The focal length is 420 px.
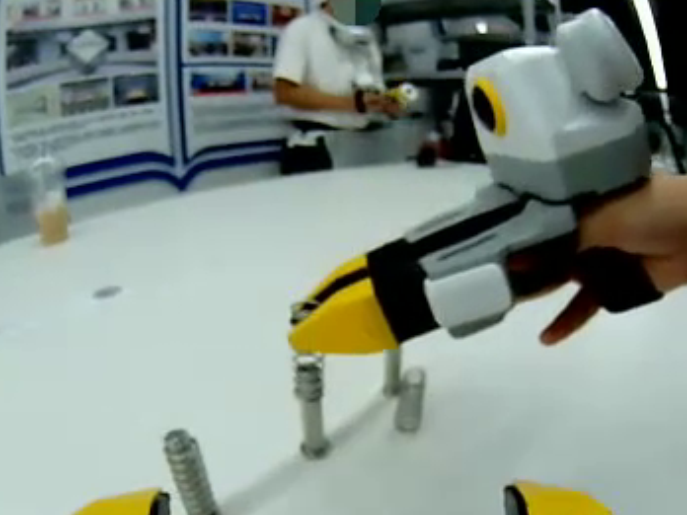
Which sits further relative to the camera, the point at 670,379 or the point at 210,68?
the point at 210,68

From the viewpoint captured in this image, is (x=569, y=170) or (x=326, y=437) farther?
(x=326, y=437)

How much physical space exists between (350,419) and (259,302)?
0.661 ft

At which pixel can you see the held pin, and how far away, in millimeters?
[314,407], 206 millimeters

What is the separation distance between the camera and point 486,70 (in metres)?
0.155

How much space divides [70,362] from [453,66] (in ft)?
8.209

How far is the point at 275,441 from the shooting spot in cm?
22.9

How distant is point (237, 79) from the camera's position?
7.667ft

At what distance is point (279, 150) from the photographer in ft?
8.863

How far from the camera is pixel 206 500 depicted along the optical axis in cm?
16.2

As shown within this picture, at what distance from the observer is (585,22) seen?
0.410 ft

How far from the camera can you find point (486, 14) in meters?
2.432

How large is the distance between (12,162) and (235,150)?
133.1 cm

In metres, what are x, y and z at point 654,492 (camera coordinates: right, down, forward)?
(0.179, 0.127, 0.160)

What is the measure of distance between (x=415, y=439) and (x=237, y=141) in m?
2.477

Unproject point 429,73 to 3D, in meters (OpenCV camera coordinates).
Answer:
(0.526, -1.129, 2.355)

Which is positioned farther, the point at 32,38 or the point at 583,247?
the point at 32,38

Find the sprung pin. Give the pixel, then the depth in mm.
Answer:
(192, 478), 154 mm

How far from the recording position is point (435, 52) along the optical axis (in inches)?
97.87
